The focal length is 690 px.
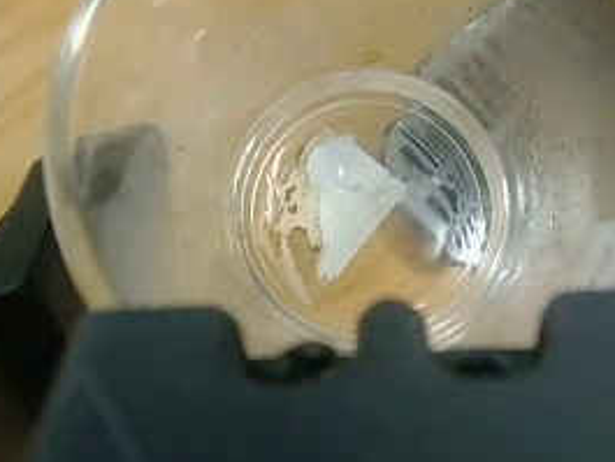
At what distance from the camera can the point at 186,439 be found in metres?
0.052

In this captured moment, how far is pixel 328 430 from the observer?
0.167 feet

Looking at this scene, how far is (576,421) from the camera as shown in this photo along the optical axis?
0.049m

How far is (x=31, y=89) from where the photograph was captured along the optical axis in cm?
24.9

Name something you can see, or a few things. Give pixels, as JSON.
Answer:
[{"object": "small clear glass cup", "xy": [367, 105]}]

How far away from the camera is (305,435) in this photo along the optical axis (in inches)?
2.00
